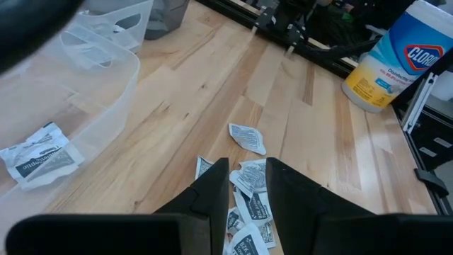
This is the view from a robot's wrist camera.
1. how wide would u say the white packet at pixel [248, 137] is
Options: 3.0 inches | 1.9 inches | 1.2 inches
1.9 inches
